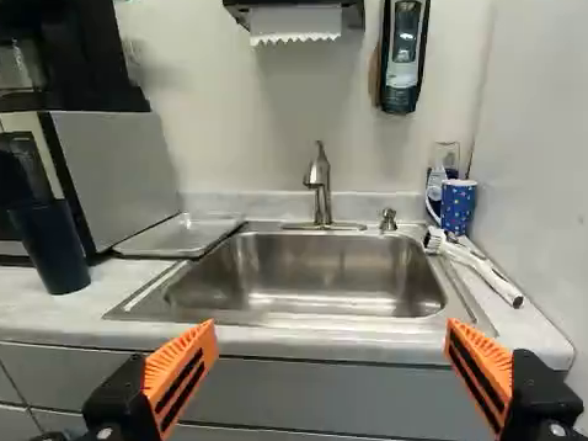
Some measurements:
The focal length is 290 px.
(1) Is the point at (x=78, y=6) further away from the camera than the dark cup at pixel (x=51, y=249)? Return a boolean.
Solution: true
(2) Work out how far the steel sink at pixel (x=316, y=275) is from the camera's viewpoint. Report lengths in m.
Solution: Approximately 0.874 m.
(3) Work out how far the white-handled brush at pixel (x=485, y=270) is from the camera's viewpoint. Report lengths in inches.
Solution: It's about 20.8 in away.
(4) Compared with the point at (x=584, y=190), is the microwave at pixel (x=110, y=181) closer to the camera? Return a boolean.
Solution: false
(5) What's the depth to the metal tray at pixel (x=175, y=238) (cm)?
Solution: 86.2 cm or so.
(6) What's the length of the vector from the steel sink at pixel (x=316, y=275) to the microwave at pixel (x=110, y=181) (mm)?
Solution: Estimated: 567 mm.
